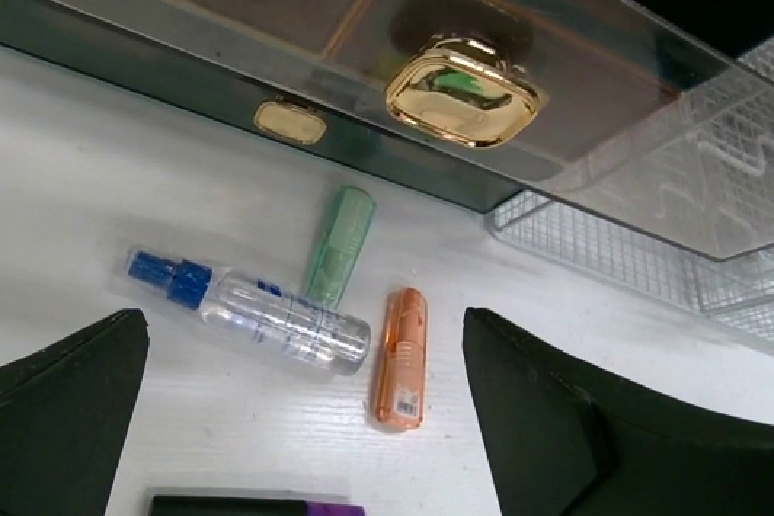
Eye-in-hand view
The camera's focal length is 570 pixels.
Is the orange case @ (x=400, y=359) skinnier than 61 mm? (Y/N) Y.
Say whether the orange case @ (x=400, y=359) appears up or down from the green tube in the image. Down.
